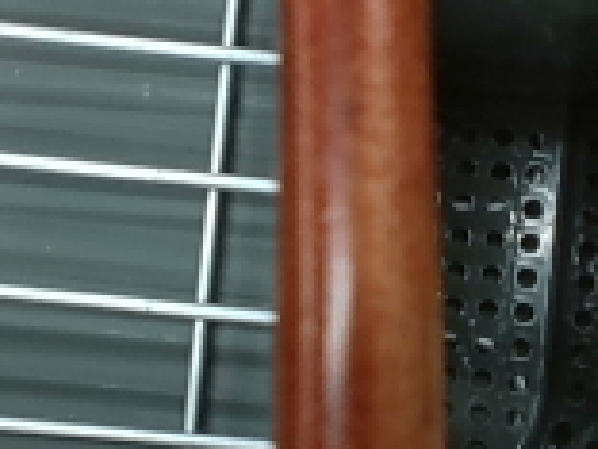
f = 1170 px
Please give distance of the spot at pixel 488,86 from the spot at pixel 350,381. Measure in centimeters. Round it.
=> The distance separating the spot at pixel 488,86 and the spot at pixel 350,381 is roughly 19 cm.
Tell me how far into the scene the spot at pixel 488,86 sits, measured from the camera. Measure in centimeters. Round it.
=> From the viewpoint of this photo, the spot at pixel 488,86 is 26 cm away.
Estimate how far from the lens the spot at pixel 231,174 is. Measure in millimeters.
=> The spot at pixel 231,174 is at a depth of 274 mm.
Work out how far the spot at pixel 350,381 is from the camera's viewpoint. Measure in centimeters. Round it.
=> The spot at pixel 350,381 sits 8 cm from the camera.
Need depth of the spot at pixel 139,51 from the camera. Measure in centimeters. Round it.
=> The spot at pixel 139,51 appears at a camera distance of 28 cm.
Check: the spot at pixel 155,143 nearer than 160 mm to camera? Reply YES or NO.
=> NO
